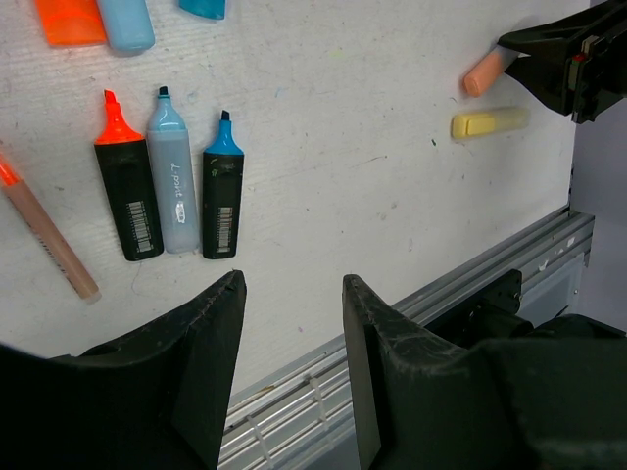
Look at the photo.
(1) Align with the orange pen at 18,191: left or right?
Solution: left
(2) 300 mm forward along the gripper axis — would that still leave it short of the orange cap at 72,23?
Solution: no
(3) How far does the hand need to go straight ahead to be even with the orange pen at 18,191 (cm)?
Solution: 6.3 cm
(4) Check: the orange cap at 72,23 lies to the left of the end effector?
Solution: yes
